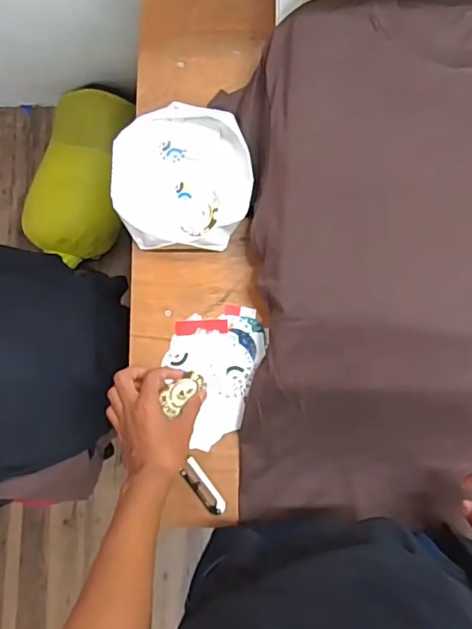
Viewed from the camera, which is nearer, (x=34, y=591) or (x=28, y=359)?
(x=28, y=359)

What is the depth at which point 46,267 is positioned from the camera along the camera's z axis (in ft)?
2.874

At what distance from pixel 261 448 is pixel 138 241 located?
1.025ft

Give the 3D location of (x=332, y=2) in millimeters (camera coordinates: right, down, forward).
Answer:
(109, -353, 608)

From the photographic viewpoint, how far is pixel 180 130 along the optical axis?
702mm

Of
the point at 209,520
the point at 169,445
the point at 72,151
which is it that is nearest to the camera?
the point at 169,445

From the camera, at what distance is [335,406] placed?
24.78 inches

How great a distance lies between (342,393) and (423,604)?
26.5cm

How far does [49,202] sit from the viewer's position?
1.380 m

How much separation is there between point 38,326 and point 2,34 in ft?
5.025

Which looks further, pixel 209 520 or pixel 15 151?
pixel 15 151

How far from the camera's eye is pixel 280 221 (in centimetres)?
61.1

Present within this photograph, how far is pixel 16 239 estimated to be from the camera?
1537mm

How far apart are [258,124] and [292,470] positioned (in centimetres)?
44.2

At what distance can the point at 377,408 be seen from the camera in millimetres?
638

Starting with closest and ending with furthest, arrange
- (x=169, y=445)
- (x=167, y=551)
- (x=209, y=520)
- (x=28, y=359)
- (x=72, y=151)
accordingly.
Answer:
(x=169, y=445)
(x=209, y=520)
(x=28, y=359)
(x=72, y=151)
(x=167, y=551)

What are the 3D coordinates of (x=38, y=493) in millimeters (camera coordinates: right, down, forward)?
(-325, 296, 854)

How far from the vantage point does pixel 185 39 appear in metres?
0.741

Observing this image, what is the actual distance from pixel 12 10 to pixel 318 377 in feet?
6.258

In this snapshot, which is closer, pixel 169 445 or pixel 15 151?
pixel 169 445

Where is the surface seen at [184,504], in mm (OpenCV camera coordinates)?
(-69, 254, 696)

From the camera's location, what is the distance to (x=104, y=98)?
50.90 inches

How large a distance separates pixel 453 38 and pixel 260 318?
1.299 feet
